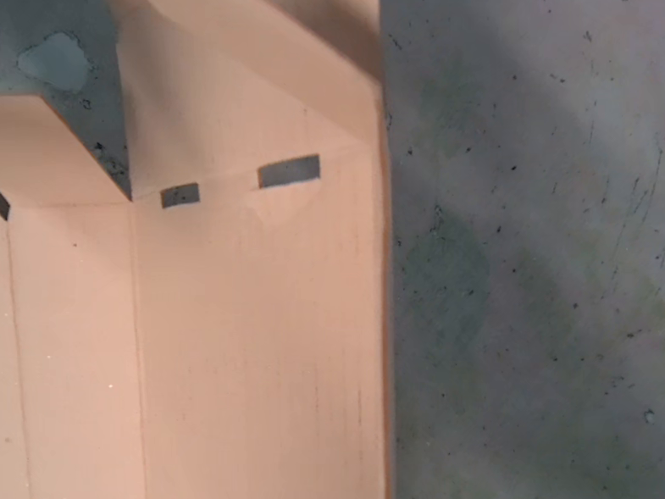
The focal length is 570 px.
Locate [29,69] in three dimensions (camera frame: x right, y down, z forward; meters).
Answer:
(-0.097, -0.052, 0.207)

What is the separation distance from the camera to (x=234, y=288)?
136 mm

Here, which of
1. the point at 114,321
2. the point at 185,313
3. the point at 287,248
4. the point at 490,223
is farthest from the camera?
the point at 490,223

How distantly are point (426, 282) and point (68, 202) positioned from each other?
0.116 meters

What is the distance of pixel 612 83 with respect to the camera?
21.5 cm

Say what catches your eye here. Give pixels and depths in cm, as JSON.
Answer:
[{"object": "raised side wall", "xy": [259, 386], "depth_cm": 12.8}]

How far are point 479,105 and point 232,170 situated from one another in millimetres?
112

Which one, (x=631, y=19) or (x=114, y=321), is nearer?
(x=114, y=321)

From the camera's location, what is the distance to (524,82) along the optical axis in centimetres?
21.4

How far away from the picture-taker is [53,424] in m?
0.179

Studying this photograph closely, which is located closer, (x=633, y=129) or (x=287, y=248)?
(x=287, y=248)

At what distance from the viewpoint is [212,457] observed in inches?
5.69

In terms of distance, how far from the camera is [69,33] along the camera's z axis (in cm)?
20.9

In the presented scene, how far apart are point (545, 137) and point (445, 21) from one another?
0.053m

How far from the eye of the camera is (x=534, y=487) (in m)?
0.191

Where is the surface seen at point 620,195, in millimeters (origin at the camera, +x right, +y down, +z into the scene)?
(107, -18, 208)

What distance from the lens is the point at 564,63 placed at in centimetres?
21.5

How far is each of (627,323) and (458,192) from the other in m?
0.076
